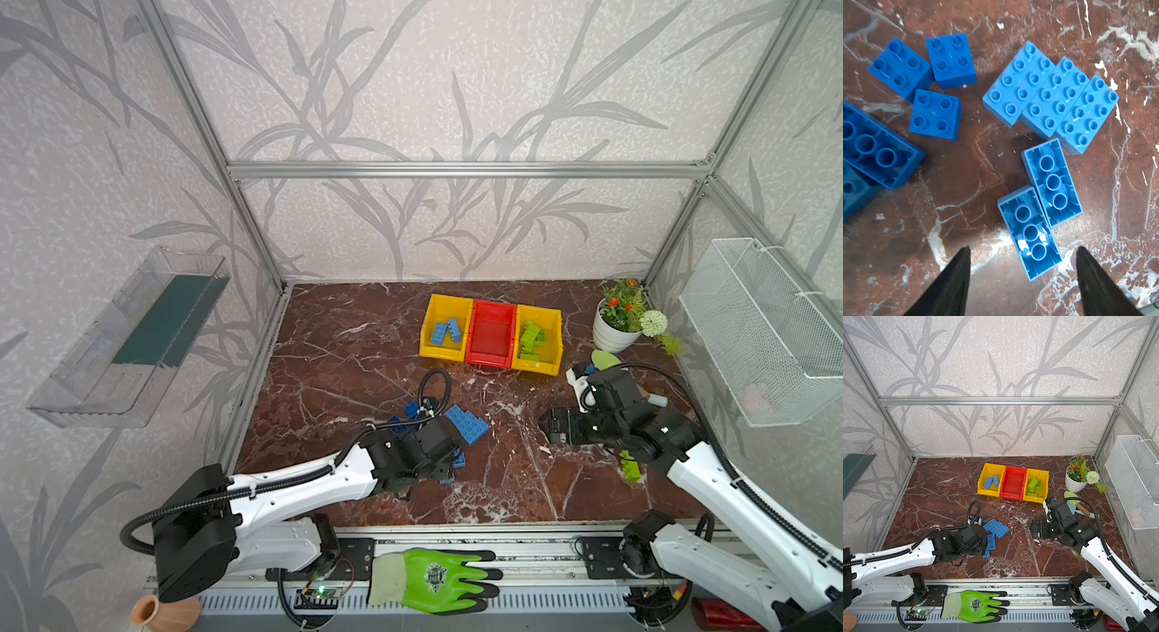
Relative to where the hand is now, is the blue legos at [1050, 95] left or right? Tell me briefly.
Right!
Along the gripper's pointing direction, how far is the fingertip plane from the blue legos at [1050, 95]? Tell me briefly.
About 9.5 cm along the axis.
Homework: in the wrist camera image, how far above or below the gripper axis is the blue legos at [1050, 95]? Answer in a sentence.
The blue legos at [1050, 95] is 6.3 cm up.
